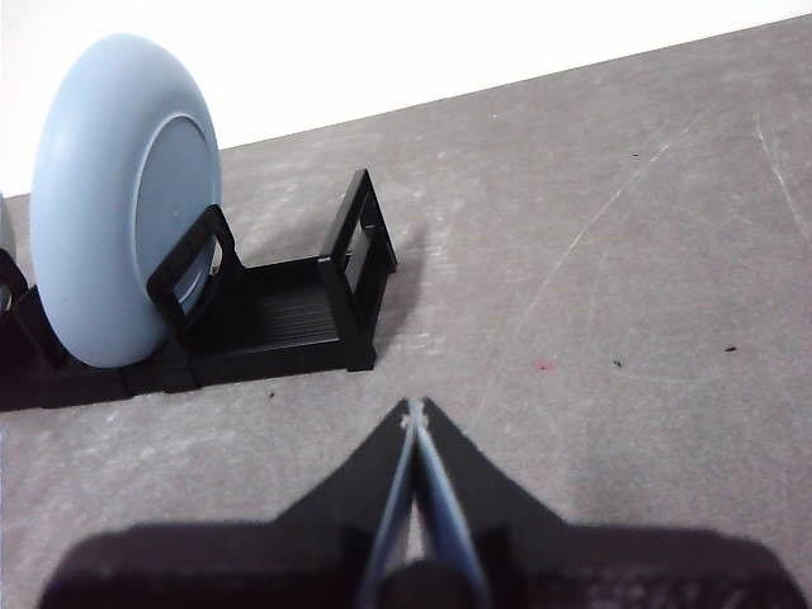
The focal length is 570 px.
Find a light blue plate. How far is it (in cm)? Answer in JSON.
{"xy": [128, 159], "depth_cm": 28.8}
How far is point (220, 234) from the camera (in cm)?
41.0
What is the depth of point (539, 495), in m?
0.242
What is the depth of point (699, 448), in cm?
24.1
